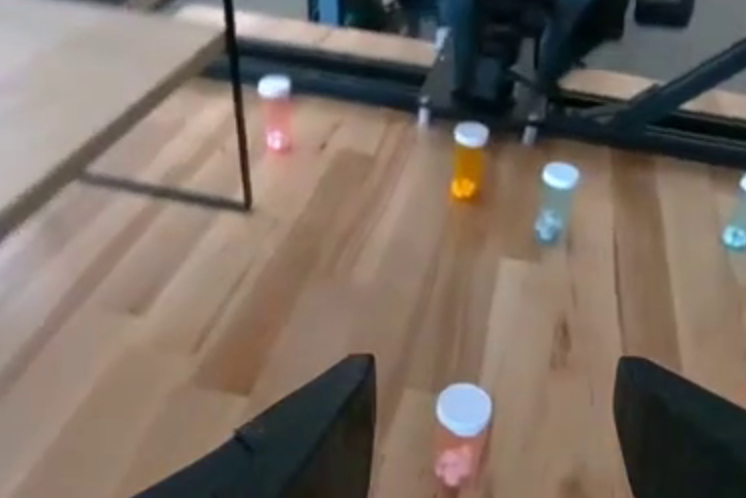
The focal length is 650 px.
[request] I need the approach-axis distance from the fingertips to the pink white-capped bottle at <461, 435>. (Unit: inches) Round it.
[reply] Roughly 7 in.
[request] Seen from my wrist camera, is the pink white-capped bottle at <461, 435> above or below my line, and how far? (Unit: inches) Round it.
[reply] Down 5 in.
